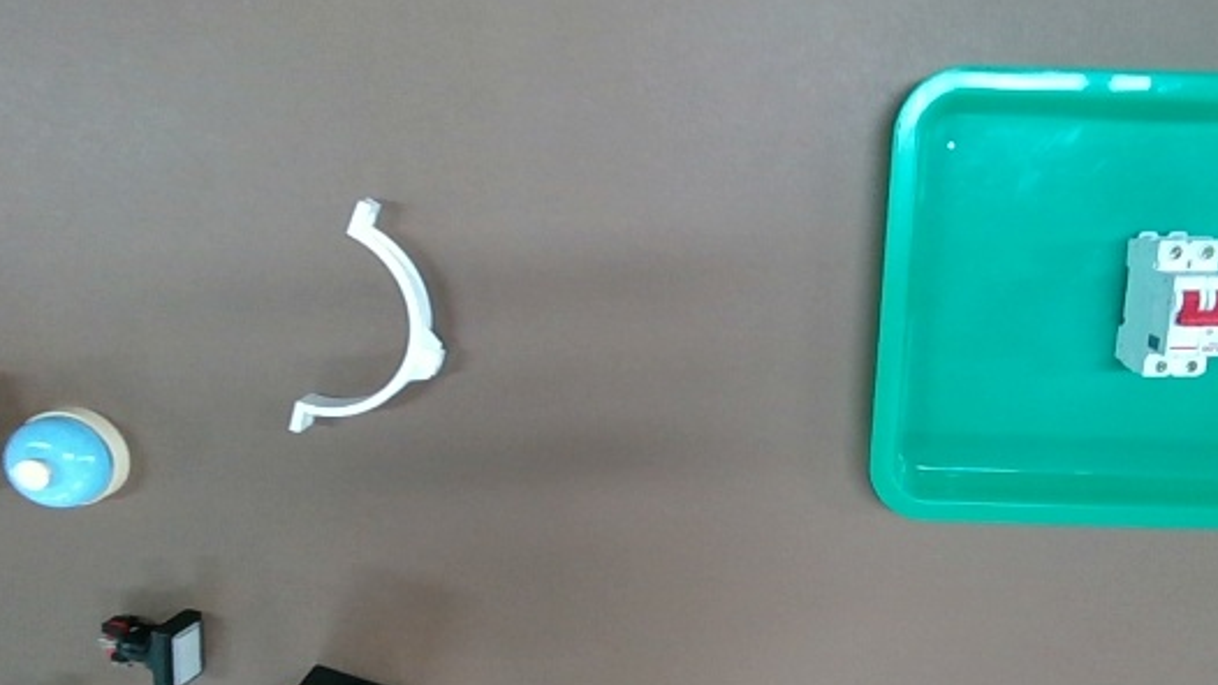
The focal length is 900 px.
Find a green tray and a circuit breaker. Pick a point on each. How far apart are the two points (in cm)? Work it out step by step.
Green tray: pixel (1029, 170), depth ≈ 51.8 cm
Circuit breaker: pixel (1182, 302), depth ≈ 47.3 cm
Offset in the image plane ≈ 10.6 cm
Depth offset = 51.8 - 47.3 = 4.5 cm
Total distance = √(offset in the image plane² + depth offset²) = √(10.6² + 4.5²) = 11.5 cm
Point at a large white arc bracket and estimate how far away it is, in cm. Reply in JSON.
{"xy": [422, 364], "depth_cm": 54.4}
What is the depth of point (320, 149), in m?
0.52
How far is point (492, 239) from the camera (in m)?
0.54
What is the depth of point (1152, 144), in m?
0.51
